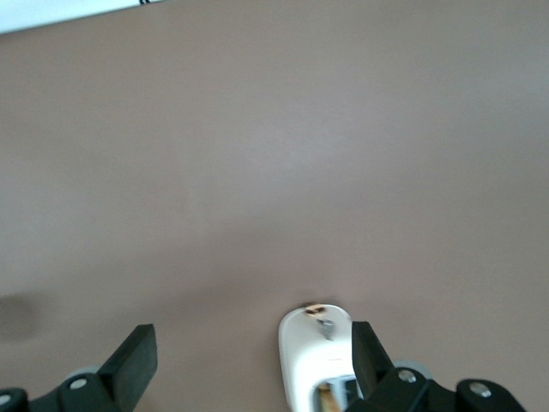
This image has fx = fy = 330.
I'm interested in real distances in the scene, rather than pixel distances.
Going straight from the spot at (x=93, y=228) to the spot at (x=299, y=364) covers 435 mm.
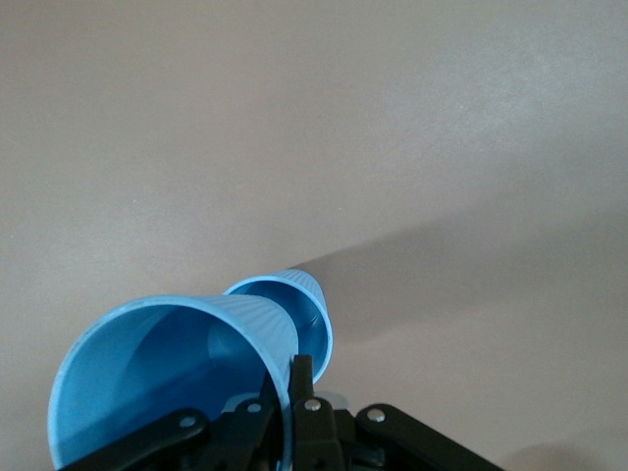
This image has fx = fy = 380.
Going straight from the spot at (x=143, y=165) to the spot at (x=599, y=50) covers 400 mm.
